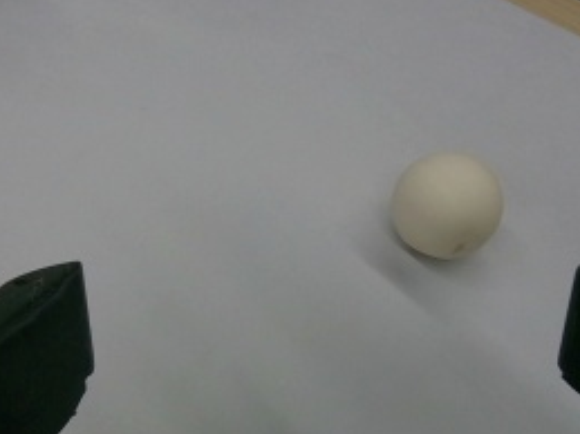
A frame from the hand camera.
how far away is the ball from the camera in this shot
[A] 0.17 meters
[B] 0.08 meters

A

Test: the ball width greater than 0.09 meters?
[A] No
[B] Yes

A

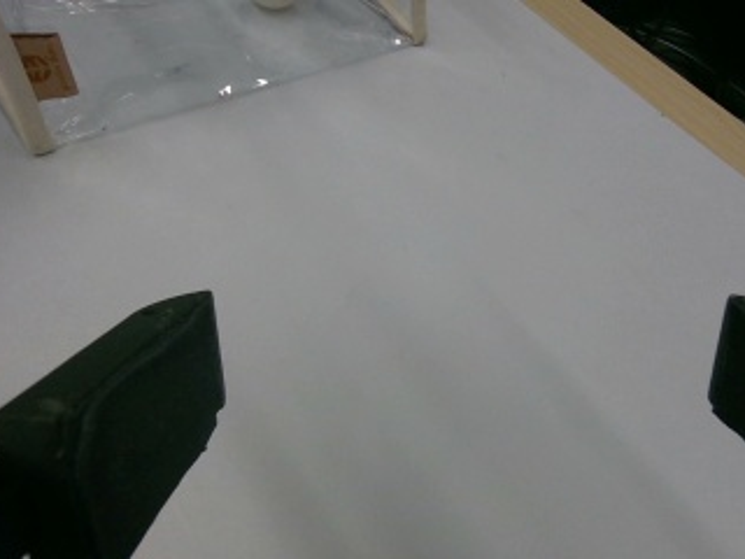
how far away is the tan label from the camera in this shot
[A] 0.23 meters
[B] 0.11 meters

A

